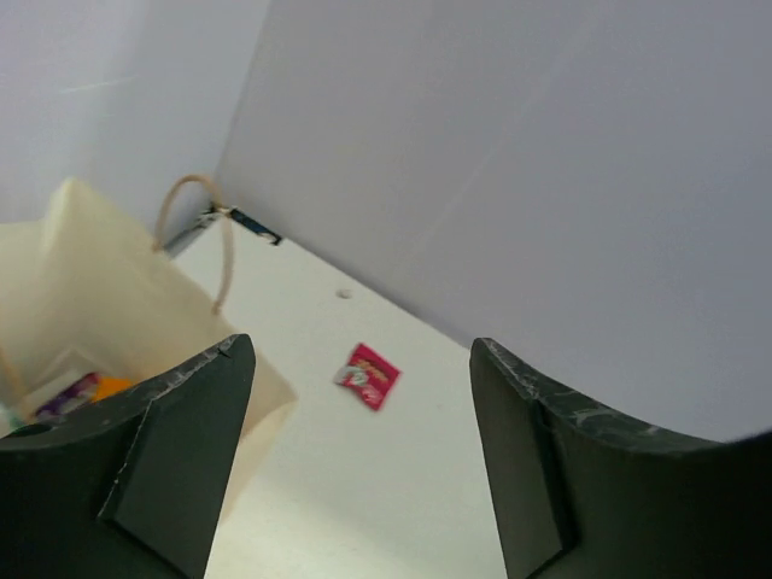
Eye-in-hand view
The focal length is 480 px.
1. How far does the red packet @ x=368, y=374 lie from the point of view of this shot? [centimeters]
~78.4 cm
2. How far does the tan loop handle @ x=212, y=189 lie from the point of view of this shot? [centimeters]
~84.0 cm
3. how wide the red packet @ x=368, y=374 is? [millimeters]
~83 mm
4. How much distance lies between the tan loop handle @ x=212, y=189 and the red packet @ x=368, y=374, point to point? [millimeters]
~426 mm
